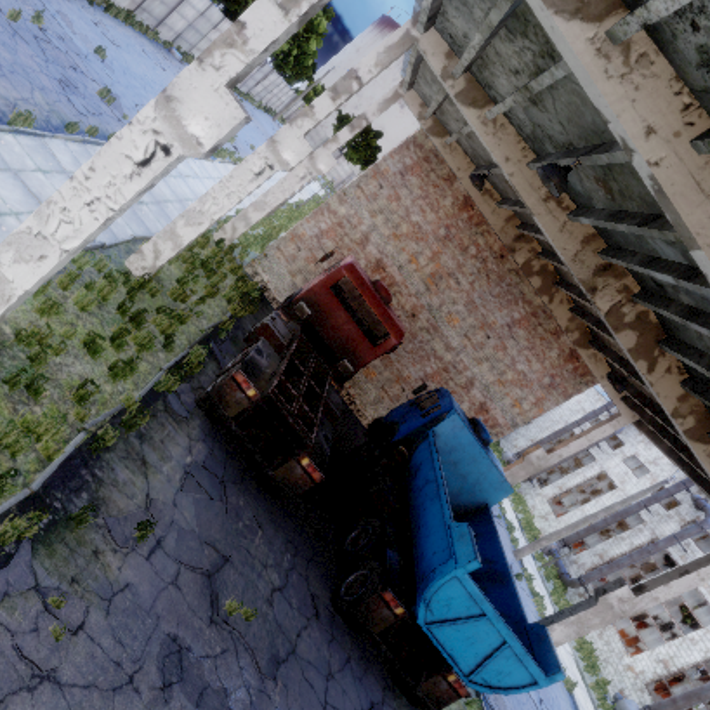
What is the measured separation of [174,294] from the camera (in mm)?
13063

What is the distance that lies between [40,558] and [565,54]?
775 centimetres

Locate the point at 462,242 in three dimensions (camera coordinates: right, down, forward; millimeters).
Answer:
(3487, -3864, 19282)

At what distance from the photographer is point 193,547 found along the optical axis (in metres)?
8.66

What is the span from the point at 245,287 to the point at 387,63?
879 centimetres

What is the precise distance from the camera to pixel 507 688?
1084cm

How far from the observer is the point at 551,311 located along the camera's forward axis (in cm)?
1911

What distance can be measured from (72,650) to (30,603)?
0.71m

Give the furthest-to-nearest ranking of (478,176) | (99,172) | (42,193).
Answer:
(478,176) → (42,193) → (99,172)

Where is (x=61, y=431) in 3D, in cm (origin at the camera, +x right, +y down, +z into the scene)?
(-398, 102, 707)

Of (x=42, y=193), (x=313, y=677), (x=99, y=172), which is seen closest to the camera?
(x=99, y=172)

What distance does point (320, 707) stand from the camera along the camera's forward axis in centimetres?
939

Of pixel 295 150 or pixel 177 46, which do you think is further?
pixel 177 46

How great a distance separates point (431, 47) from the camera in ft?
34.9

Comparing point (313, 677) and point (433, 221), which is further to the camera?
point (433, 221)

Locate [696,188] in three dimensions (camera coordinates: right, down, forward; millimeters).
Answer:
(3124, -1572, 5600)

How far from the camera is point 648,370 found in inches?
486

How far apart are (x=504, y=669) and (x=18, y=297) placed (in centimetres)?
1026

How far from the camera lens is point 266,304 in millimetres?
19587

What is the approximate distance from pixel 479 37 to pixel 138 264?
322 inches

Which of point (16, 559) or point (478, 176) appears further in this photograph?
point (478, 176)

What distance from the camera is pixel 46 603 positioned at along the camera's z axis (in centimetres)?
591

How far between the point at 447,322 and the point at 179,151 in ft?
50.4
